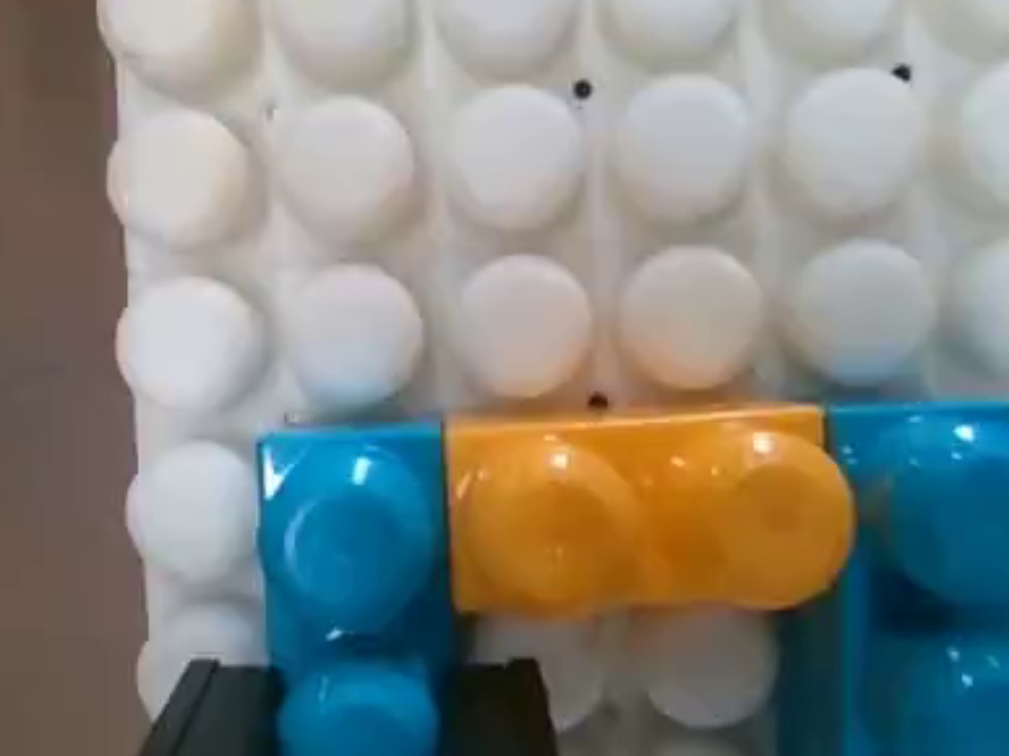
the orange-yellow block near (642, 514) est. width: 3 cm
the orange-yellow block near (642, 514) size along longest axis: 6 cm
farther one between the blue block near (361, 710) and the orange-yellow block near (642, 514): the orange-yellow block
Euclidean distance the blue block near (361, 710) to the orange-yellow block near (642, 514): 5 cm
